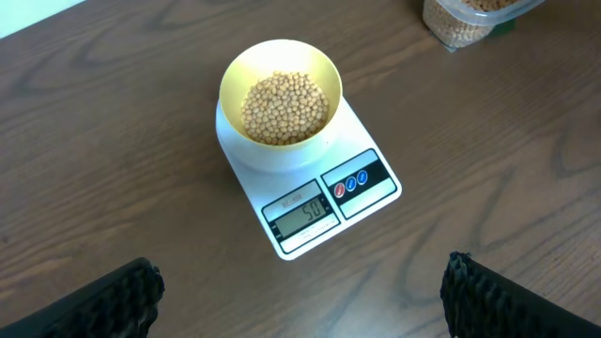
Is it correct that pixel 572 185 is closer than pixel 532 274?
No

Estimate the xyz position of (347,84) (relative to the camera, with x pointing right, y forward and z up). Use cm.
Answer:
(5.8, 39.2, 11.0)

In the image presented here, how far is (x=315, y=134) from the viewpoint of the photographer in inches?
11.32

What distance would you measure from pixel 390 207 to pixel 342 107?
126mm

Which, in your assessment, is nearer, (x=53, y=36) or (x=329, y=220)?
(x=329, y=220)

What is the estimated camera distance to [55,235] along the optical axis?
34.2cm

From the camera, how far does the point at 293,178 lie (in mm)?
331

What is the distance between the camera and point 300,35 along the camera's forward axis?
1.374 ft

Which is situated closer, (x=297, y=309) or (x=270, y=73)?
(x=297, y=309)

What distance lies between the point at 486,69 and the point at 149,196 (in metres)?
0.449

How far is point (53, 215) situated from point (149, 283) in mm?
354

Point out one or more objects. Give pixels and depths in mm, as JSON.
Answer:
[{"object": "pale-yellow bowl", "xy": [231, 84], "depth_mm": 310}, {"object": "white scale", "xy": [250, 184], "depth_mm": 332}, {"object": "tub", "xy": [461, 26], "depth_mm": 353}]

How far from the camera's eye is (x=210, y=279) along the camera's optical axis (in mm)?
323

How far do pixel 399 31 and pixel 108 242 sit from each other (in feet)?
1.475

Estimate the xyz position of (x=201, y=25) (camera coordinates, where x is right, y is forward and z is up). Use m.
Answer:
(-0.144, 0.430, 0.204)

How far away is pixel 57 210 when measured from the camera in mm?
351

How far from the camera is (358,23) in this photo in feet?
1.386

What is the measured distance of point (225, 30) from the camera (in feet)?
1.398
